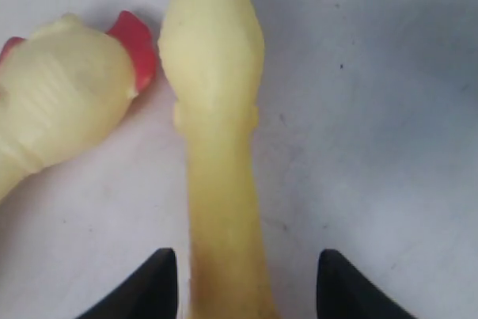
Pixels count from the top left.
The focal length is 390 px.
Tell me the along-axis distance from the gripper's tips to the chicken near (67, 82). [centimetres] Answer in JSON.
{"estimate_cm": 3.2}
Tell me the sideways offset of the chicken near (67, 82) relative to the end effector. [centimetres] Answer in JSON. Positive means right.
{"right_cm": -6.1}
